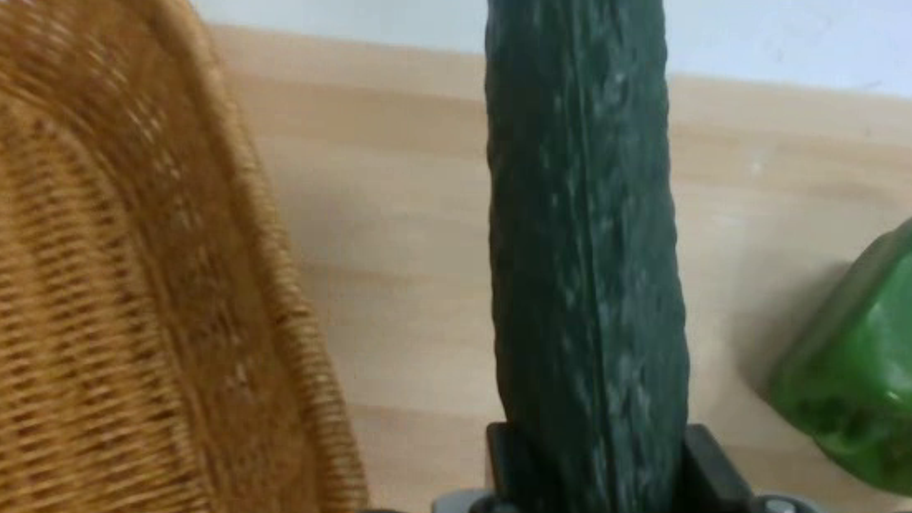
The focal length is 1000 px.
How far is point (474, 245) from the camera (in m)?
0.350
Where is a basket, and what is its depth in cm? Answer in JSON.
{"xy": [129, 449], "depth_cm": 31.6}
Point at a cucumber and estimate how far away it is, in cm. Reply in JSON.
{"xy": [583, 229], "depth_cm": 15.8}
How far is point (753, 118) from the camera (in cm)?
37.1
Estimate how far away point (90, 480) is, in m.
0.313
